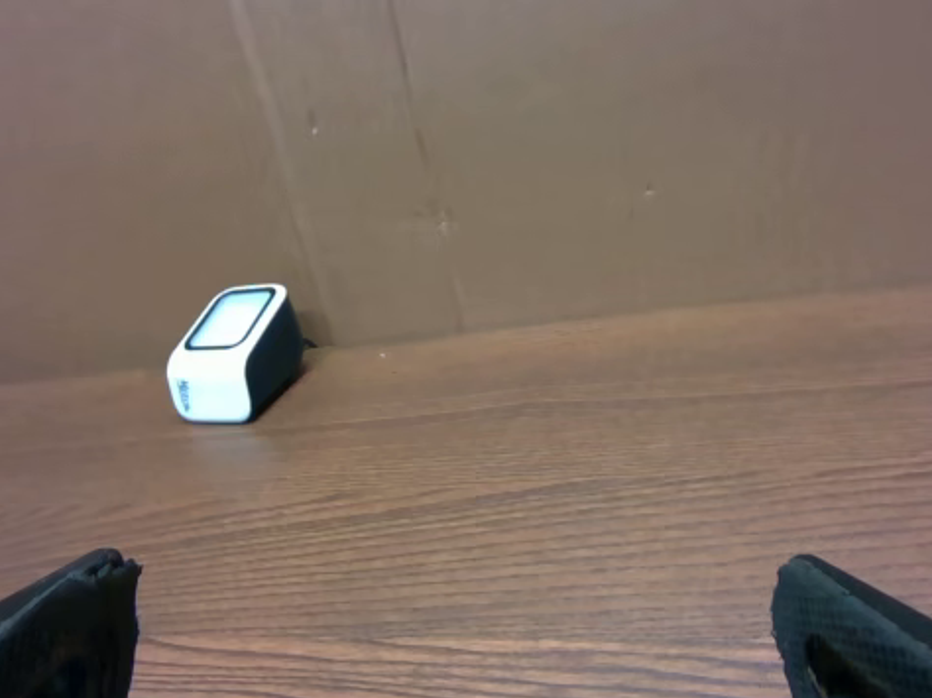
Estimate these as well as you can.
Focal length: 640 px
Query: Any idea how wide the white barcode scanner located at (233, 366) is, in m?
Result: Around 0.141 meters
